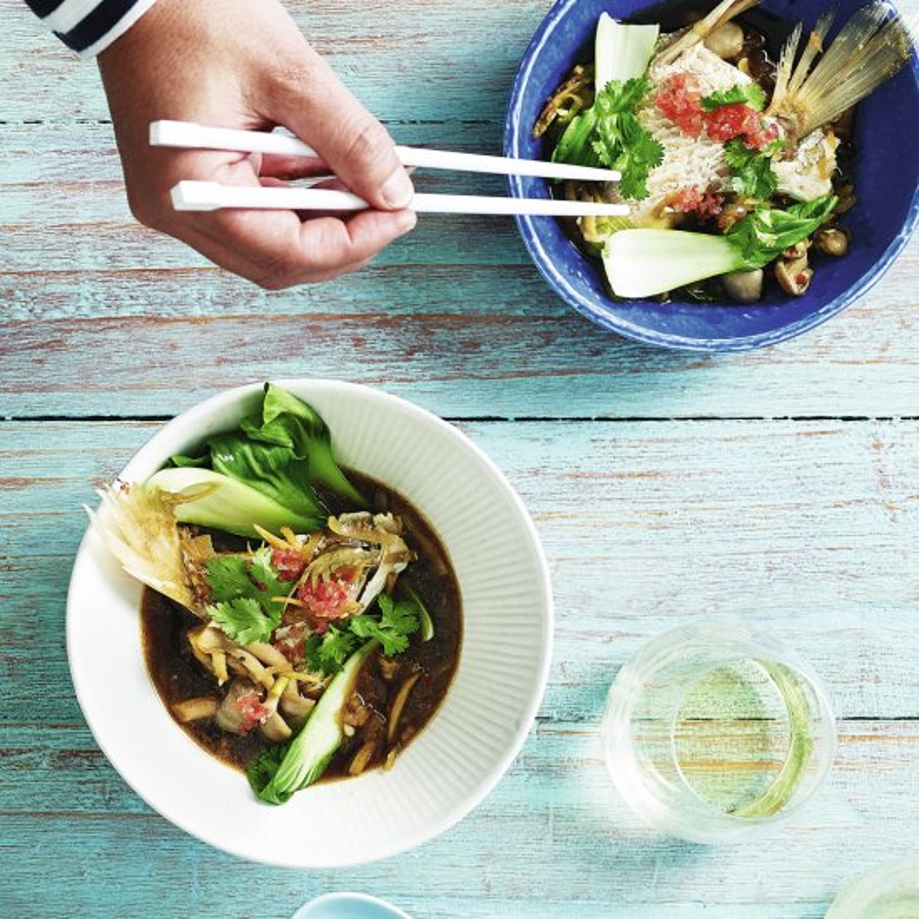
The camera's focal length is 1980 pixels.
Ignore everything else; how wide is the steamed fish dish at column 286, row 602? About 15.0 cm
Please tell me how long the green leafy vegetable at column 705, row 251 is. About 11.4 cm
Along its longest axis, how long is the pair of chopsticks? About 20.5 cm
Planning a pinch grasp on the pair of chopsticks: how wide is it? About 2.9 cm
